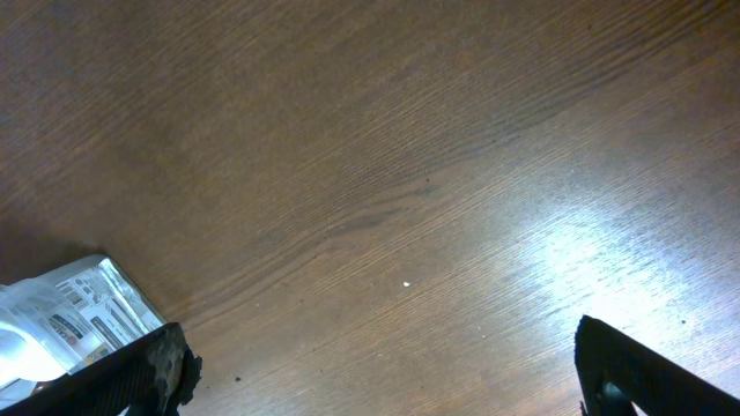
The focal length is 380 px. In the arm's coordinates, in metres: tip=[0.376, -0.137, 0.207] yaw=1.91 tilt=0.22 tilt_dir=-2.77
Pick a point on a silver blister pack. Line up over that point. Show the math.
Silver blister pack: pixel (69, 312)
Spot straight below the gripper: (369, 195)
Offset right in the picture ~ -0.214 m
Offset up in the picture ~ -0.077 m
Picture right, in the arm's axes = (cos(yaw), sin(yaw)) = (cos(1.91), sin(1.91)) = (-0.333, 0.943)
Picture up, in the arm's axes = (-sin(yaw), cos(yaw)) = (-0.943, -0.333)
Move = offset right * picture right + offset up * picture up = -0.214 * (-0.333, 0.943) + (-0.077) * (-0.943, -0.333) = (0.144, -0.176) m
New position = tip + move = (0.376, -0.137) + (0.144, -0.176) = (0.520, -0.313) m
Length of the move = sqrt(0.144**2 + (-0.176)**2) = 0.227 m
Lined up to begin with (within 0.02 m)? 0.227 >= 0.02, so no
